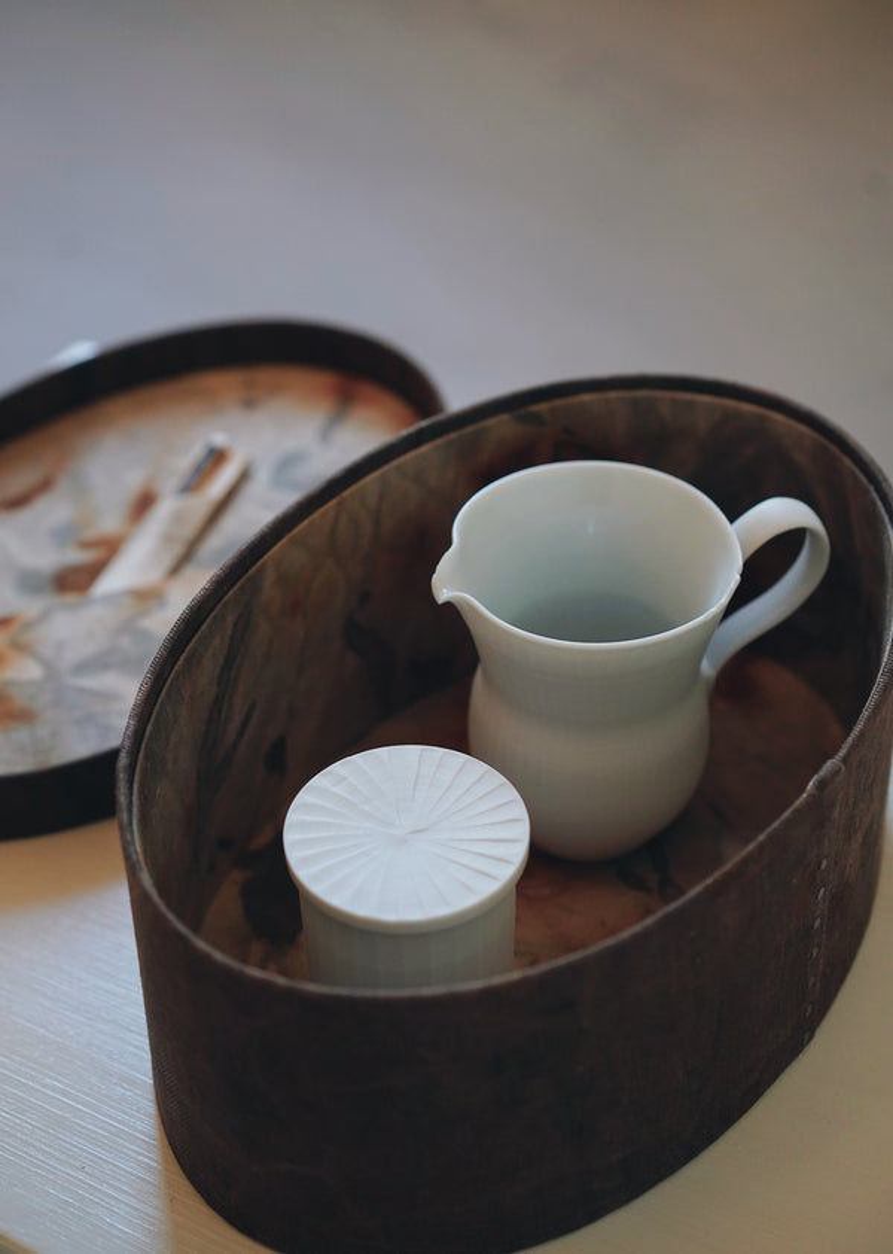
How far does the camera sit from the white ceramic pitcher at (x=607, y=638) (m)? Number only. 0.774
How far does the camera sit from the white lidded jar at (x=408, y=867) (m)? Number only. 0.641
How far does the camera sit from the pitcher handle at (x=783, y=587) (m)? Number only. 0.739
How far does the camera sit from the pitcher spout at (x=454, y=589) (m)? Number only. 0.707
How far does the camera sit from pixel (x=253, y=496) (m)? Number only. 0.938
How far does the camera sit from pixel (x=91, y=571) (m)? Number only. 0.909
